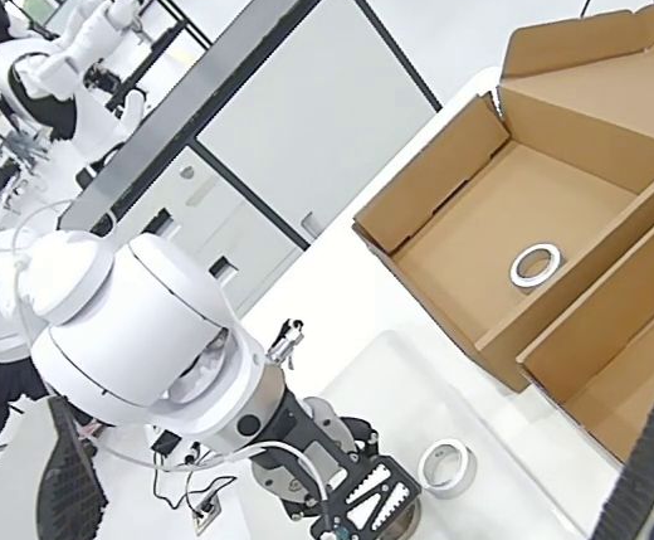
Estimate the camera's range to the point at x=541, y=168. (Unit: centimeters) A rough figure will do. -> 66 cm.
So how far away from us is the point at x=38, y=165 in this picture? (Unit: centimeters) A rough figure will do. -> 454 cm.
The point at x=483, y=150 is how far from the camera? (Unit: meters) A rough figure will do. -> 0.73 m.
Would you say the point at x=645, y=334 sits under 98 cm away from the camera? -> Yes.
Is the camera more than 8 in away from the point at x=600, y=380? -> Yes.
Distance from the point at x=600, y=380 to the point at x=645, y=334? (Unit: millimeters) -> 50 mm.
